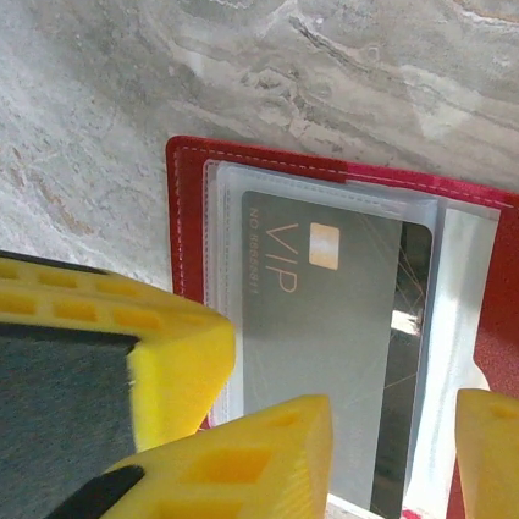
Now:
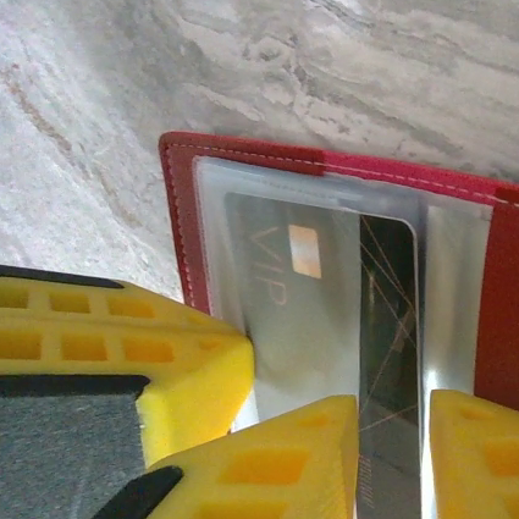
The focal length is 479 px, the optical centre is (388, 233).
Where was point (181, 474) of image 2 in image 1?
on the gripper
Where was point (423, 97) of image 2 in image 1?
[409, 128]
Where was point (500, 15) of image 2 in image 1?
[472, 76]
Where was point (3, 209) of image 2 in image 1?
out of view
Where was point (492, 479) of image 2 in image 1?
on the gripper
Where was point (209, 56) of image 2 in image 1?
[202, 79]
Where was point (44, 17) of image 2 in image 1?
out of view
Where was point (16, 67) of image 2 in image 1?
out of view
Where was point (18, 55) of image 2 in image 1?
out of view
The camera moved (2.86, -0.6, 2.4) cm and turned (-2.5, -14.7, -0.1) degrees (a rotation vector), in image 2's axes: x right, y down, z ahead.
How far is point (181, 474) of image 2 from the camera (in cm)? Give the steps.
Match in image 1: it moves with the camera, so can't triangulate
Depth: about 6.3 cm
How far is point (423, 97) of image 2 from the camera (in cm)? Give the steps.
Match in image 1: (409, 128)
Lens distortion: small
With the camera's turn undone = (409, 128) rotated by (2.5, 14.7, 0.1) degrees = (538, 100)
Parallax in x = 538 - 423 = 115 px
Pixels from centre = 538 - 388 = 150 px
Depth = (focal length * move right - pixels from centre * move ahead) / parallax = (479 * 2.86 - 150 * 2.4) / 115 = (1369.94 - 360) / 115 = 1009.94 / 115 = 8.8 cm
